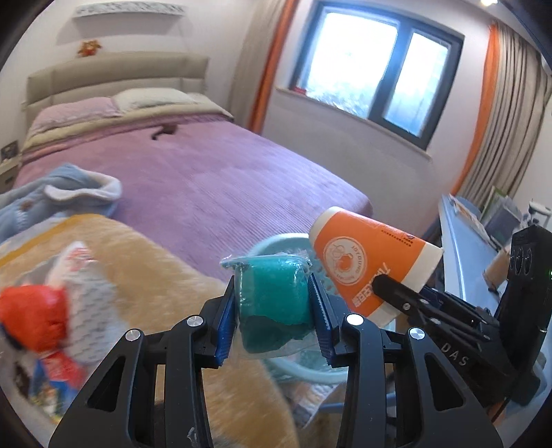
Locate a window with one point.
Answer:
[372,69]

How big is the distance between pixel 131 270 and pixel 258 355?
0.194 meters

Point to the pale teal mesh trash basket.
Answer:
(309, 372)

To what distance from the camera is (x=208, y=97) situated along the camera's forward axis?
202.7 cm

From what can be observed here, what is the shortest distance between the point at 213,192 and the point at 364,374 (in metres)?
0.741

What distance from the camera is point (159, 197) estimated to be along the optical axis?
0.615 metres

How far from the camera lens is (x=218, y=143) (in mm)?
1139

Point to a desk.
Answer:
(461, 242)

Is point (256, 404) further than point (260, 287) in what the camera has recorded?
Yes

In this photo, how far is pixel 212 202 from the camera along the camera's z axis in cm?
67.5

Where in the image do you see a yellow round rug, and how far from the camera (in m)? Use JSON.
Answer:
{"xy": [131, 261], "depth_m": 0.208}

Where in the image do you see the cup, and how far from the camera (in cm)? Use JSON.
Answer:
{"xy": [369, 265], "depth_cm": 16.4}

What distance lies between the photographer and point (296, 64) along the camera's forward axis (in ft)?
5.664

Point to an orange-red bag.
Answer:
(31,321)

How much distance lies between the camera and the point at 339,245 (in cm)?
18.5

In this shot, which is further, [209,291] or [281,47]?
[281,47]

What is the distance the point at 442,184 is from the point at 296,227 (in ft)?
4.534

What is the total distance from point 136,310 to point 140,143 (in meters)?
1.102

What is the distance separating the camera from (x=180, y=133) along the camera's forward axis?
1.154 m

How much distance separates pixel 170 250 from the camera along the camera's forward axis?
18.71 inches

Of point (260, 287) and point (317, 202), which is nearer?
point (260, 287)

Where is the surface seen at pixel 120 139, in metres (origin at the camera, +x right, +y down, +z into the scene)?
(-0.914, -0.525, 0.913)

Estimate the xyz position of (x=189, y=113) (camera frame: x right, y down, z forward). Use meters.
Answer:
(-0.669, -0.876, 1.355)
